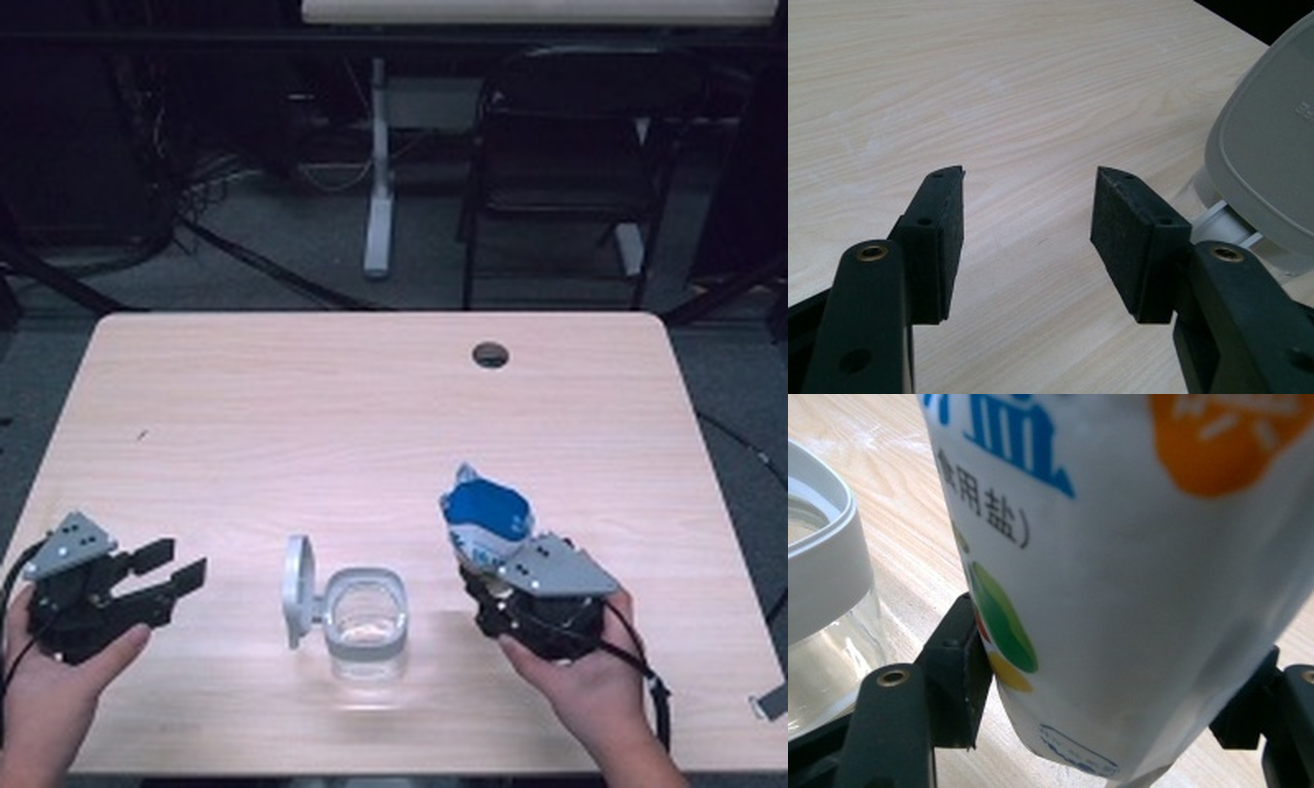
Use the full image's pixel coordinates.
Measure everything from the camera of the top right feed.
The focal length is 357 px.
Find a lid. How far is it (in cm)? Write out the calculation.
Pixel: (1290, 155)
Edges: (1280, 36), (1280, 245)
Size in pixels = 245 - 36 = 209 px
Actual size ≈ 8.1 cm
Depth = focal length · actual size / size in pixels = 357 · 8.1 / 209 = 13.8 cm
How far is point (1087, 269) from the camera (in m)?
0.232
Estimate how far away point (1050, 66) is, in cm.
37.5
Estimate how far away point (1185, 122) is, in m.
0.356
